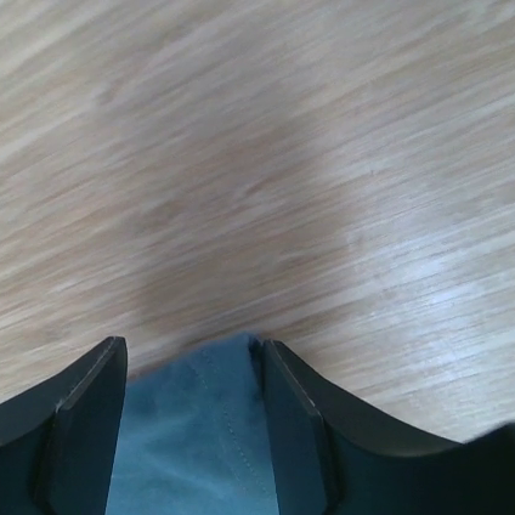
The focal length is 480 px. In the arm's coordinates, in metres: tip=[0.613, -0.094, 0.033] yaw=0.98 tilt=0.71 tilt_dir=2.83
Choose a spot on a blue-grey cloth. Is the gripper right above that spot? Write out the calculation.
Blue-grey cloth: at (191, 510)
Where the gripper would land: (198, 339)
Error right in the picture ≈ -0.001 m
Error up in the picture ≈ -0.066 m
Picture right, in the arm's axes = (cos(yaw), sin(yaw)) = (cos(0.98), sin(0.98)) = (0.557, 0.830)
Picture up, in the arm's axes = (-sin(yaw), cos(yaw)) = (-0.830, 0.557)
Move = error right · picture right + error up · picture up = -0.001 · (0.557, 0.830) + (-0.066) · (-0.830, 0.557) = (0.054, -0.038) m
New position = tip + move = (0.613, -0.094) + (0.054, -0.038) = (0.667, -0.132) m
Distance to move = √(0.054² + (-0.038)²) = 0.066 m
Lined up (within 0.02 m)? 0.066 ≥ 0.02, so no
